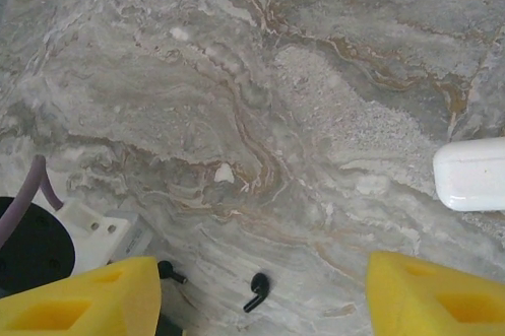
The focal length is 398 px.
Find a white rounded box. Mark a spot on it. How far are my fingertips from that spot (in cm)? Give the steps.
Where the fingertips would meet: at (262, 273), depth ≈ 9.3 cm
White rounded box: at (490, 174), depth ≈ 23.8 cm
Ahead = object depth - fingertip depth = 23.8 - 9.3 = 14.5 cm
Right of the fingertips ≈ 13.9 cm
Down from the fingertips ≈ -0.5 cm
Straight-line distance = √(ahead² + right² + down²) = √(14.5² + 13.9² + (-0.5)²) = 20.1 cm
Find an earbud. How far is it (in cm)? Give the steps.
Pixel: (257, 290)
Opposite edges: (253, 308), (264, 272)
Size in the image = √((264 - 253)² + (308 - 272)²) = 38 px
Physical size ≈ 2.8 cm
Distance from the camera = focal length · physical size / size in the image = 398 · 2.8 / 38 = 29.3 cm
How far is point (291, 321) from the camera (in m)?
0.292
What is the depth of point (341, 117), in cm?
32.1
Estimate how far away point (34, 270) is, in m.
0.185
